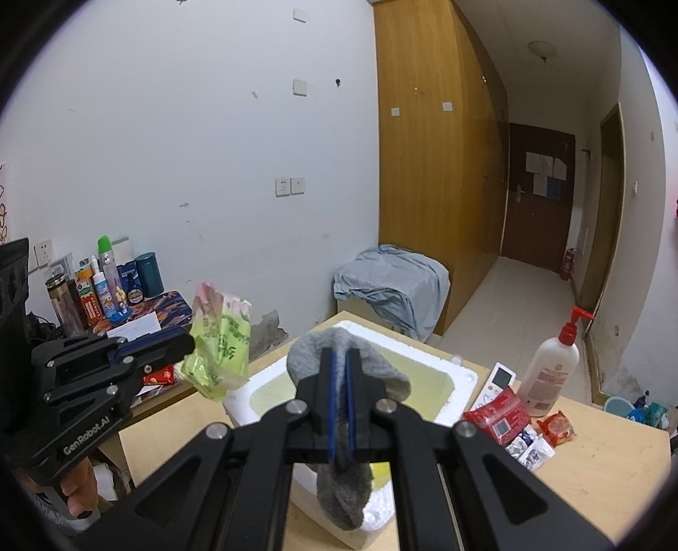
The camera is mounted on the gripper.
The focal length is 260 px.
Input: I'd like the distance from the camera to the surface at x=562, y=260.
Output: 2.708 meters
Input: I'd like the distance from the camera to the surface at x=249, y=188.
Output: 1.021 meters
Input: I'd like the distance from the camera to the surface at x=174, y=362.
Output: 0.135 meters
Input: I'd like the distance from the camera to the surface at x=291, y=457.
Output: 0.066 meters
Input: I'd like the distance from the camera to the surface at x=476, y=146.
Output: 1.406 meters
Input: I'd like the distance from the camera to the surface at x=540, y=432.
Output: 0.257 meters
